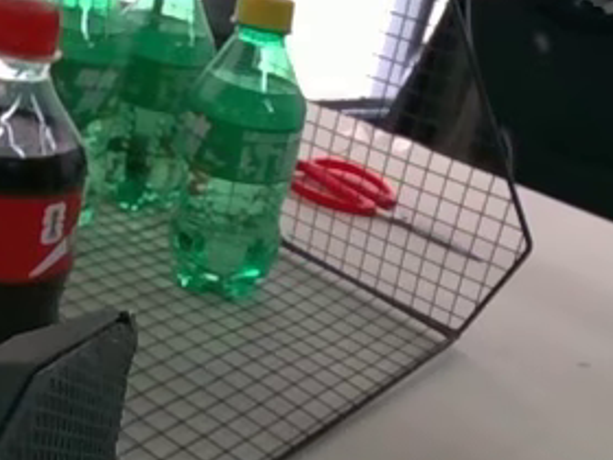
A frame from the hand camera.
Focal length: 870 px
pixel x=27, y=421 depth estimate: 0.07 metres
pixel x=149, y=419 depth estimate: 0.36 metres
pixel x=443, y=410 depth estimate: 0.42 metres
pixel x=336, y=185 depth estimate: 0.66 metres
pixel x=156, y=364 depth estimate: 0.40 metres
